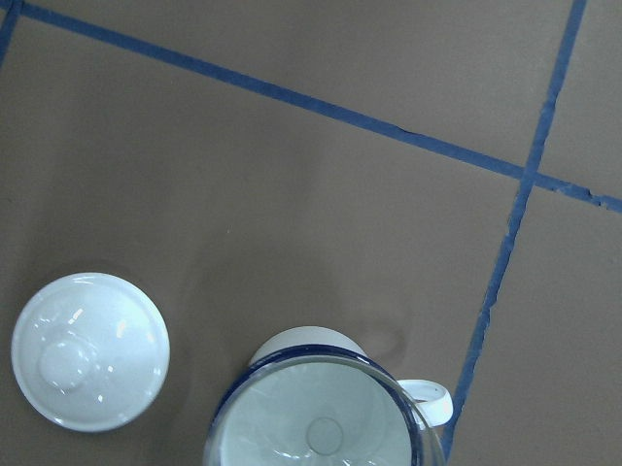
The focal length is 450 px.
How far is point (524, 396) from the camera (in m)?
0.332
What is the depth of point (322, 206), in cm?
33.2
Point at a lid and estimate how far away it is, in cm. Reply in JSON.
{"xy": [89, 349], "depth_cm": 30.8}
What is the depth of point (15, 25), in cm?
33.1
